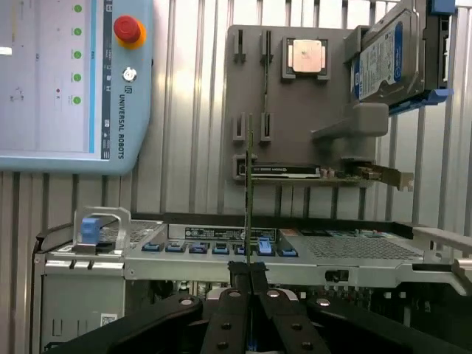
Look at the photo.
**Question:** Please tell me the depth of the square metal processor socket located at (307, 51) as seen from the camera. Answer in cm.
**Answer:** Approx. 38.0 cm.

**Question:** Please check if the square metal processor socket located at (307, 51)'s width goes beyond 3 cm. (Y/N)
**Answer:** Y.

